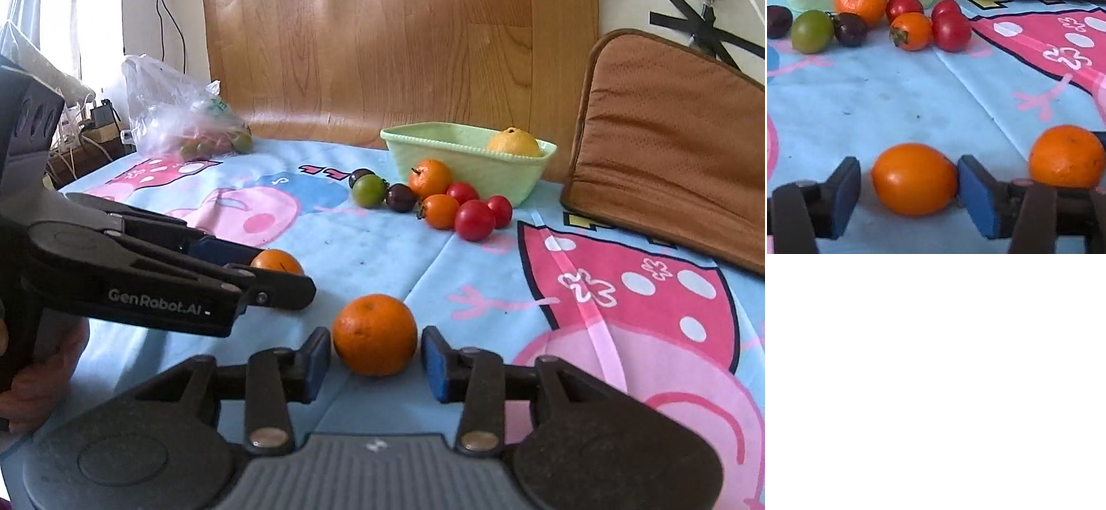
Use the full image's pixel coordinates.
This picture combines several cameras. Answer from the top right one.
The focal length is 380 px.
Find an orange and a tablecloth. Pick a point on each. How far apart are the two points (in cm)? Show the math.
Orange: pixel (915, 179), depth ≈ 14.2 cm
Tablecloth: pixel (905, 95), depth ≈ 22.3 cm
Difference in the image plane ≈ 2.9 cm
Depth difference = 22.3 − 14.2 = 8.1 cm
Distance = √(difference in the image plane² + depth difference²) = √(2.9² + 8.1²) = 8.6 cm
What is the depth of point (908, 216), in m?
0.152
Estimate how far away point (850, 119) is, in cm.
20.0
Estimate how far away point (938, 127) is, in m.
0.203
